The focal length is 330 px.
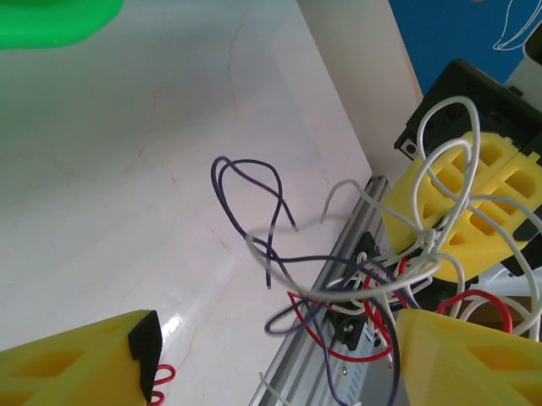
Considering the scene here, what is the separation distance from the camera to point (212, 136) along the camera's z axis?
327 mm

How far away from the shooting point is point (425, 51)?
59.2cm

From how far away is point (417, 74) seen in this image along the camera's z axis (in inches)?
24.15

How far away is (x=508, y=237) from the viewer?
0.394 ft

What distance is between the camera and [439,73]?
1.962 feet

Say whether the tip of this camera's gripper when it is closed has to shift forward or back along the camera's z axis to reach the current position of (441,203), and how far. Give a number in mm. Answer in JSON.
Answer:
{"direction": "forward", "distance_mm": 34}

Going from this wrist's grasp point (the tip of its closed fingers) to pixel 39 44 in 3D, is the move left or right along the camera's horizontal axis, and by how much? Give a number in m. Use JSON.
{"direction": "left", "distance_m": 0.092}

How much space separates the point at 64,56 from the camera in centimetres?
23.0

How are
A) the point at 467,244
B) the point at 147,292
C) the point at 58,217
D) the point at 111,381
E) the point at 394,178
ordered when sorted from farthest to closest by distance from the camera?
1. the point at 394,178
2. the point at 147,292
3. the point at 58,217
4. the point at 467,244
5. the point at 111,381

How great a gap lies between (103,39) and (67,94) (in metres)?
0.063

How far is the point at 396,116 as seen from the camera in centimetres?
66.3

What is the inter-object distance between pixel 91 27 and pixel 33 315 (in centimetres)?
15.2

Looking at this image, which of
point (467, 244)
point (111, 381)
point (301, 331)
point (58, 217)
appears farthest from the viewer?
point (301, 331)

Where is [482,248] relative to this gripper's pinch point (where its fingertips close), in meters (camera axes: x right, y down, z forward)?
(0.076, -0.018, 0.028)

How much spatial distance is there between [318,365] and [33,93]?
1.193 ft

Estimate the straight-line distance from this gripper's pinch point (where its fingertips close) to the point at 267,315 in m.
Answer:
0.246

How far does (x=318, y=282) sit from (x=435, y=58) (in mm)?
464

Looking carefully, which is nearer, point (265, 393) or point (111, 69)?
point (111, 69)

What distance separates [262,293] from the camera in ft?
1.081

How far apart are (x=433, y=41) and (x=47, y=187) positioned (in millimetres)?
630

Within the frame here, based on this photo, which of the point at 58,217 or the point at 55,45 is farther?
the point at 58,217

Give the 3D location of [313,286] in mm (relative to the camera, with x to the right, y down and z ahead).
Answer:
(51, 102, 404)

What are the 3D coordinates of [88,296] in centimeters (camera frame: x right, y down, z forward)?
(-11.3, 5.8, 20.5)

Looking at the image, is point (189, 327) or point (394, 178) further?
point (394, 178)

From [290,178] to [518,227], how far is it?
30.5 centimetres

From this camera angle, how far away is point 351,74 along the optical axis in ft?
2.175

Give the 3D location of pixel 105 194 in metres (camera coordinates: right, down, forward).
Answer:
(-0.115, -0.006, 0.229)
